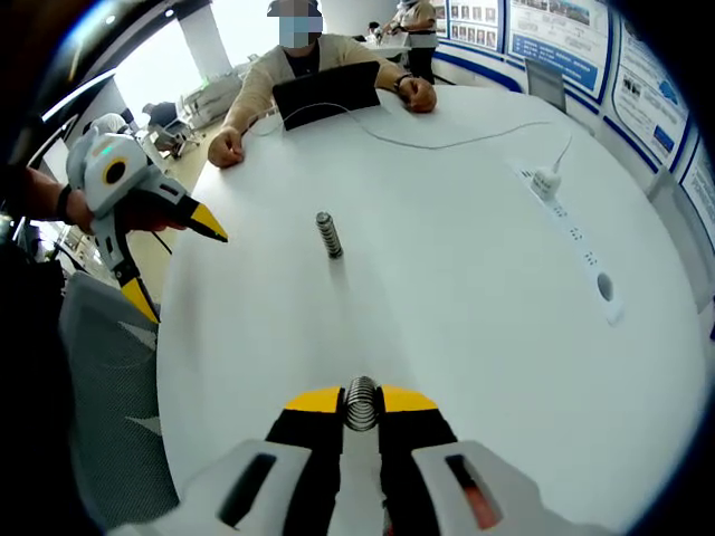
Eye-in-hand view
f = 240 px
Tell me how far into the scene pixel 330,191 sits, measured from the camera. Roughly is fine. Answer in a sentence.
The camera is separated from pixel 330,191 by 30 centimeters.

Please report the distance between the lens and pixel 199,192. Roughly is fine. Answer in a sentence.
From the viewpoint of this photo, pixel 199,192 is 37 centimeters away.

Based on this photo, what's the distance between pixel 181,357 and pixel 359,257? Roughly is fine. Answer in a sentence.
The actual distance between pixel 181,357 and pixel 359,257 is close to 24 centimeters.

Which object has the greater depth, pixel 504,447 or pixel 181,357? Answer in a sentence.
Of pixel 504,447 and pixel 181,357, the one with the larger depth is pixel 181,357.

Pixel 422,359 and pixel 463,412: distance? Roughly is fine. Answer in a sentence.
Taking depth into account, pixel 422,359 and pixel 463,412 are 6 centimeters apart.

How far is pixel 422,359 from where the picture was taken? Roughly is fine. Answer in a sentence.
Pixel 422,359 lies at roughly 19 centimeters from the camera.

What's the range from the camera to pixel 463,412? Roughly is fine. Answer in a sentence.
Pixel 463,412 lies at roughly 16 centimeters from the camera.

